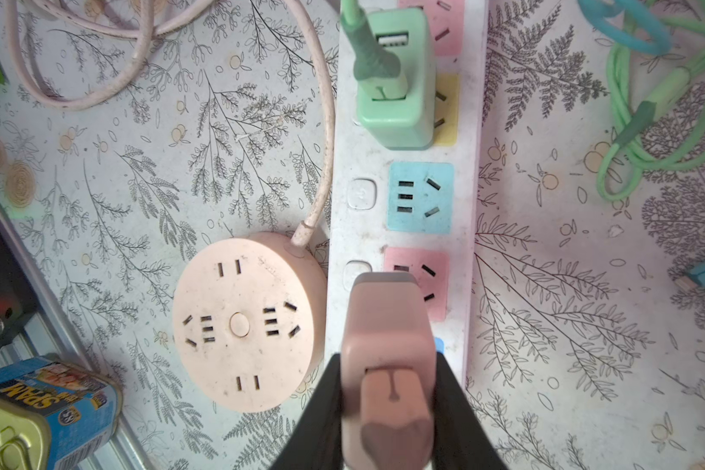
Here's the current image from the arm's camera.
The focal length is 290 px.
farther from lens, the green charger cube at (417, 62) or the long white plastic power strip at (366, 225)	long white plastic power strip
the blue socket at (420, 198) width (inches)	1.3
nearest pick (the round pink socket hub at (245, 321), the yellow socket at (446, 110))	yellow socket
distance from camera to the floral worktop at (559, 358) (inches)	6.4
